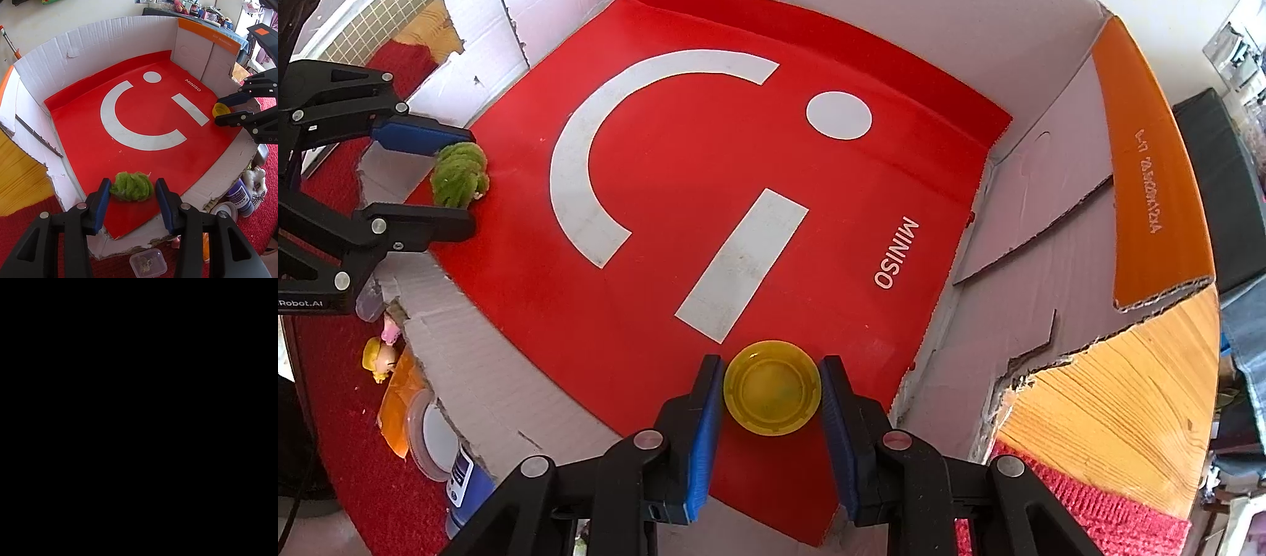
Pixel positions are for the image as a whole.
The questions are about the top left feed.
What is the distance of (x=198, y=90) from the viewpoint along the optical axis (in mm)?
199

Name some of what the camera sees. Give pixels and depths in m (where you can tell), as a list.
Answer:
- lid [220, 110]: 0.163 m
- fuzzy green ball [132, 189]: 0.104 m
- white plush toy [255, 177]
- purple bottle [240, 199]: 0.103 m
- small clear plastic case [147, 263]
- red sheet [154, 158]: 0.142 m

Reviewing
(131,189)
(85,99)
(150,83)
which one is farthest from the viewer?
(150,83)

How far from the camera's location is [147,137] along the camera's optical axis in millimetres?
155

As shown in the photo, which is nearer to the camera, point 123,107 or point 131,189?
point 131,189

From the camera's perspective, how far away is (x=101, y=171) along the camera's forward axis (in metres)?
0.134

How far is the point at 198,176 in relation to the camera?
0.131 metres

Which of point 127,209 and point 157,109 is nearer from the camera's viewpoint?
point 127,209

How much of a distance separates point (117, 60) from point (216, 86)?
0.174 meters

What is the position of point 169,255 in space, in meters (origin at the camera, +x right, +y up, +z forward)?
(0.034, -0.122, 0.094)

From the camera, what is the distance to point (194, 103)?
7.29 inches

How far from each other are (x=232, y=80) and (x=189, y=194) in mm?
188

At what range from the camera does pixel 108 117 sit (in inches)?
6.59

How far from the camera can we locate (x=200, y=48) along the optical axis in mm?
172

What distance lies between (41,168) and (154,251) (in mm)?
168

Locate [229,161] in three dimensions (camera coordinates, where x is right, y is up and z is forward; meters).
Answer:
(0.101, -0.023, 0.119)

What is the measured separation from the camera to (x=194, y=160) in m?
0.140
